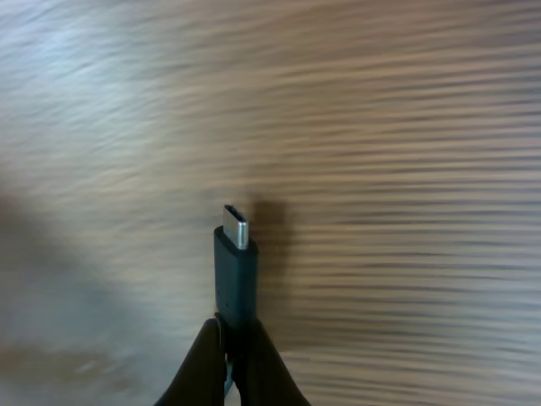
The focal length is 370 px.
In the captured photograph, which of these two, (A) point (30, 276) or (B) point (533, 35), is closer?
(B) point (533, 35)

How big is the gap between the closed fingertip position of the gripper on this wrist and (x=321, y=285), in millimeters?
27

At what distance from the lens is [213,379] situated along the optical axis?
6.4 cm

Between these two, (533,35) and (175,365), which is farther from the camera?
(175,365)

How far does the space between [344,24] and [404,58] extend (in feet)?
0.04

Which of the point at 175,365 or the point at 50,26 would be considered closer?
the point at 50,26

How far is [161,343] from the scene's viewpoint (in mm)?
102

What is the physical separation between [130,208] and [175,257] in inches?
0.67

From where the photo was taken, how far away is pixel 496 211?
0.08 m

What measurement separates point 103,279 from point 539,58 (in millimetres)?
108

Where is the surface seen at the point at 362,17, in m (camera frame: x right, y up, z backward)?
(0.017, 0.035, -0.070)

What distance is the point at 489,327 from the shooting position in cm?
9.0

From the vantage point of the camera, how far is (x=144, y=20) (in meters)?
0.07

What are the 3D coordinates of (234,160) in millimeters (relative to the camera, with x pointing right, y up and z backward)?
(-8, 9, -82)

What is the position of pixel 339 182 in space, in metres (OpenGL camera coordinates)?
(0.015, 0.005, -0.081)

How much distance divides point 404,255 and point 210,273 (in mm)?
46

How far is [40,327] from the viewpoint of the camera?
0.11 m

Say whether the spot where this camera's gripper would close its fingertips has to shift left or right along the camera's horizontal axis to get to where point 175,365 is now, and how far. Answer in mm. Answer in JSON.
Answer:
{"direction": "left", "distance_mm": 18}

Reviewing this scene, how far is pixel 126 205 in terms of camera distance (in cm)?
8.8

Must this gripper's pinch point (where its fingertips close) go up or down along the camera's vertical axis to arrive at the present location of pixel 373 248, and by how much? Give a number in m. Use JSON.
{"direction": "up", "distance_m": 0.024}

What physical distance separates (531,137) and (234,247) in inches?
2.45

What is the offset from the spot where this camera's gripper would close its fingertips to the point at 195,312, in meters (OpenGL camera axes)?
(-0.011, 0.005, -0.003)

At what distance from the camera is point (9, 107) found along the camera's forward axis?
3.24 inches

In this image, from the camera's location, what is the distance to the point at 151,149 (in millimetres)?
83

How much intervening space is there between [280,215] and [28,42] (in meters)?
0.07
